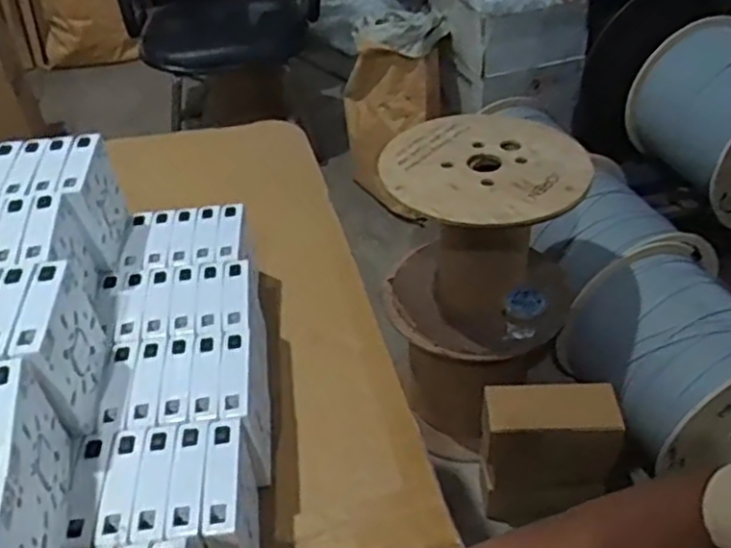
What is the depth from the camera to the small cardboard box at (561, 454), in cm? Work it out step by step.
Edge pixels: (480, 448), (622, 448)
Physical size across the line of sight ≈ 24.9 cm
Size in pixels = 622 − 480 = 142 px
Focal length ≈ 710 px
Distance from the camera = focal length × physical size ÷ size in pixels = 710 × 24.9 ÷ 142 = 124.5 cm
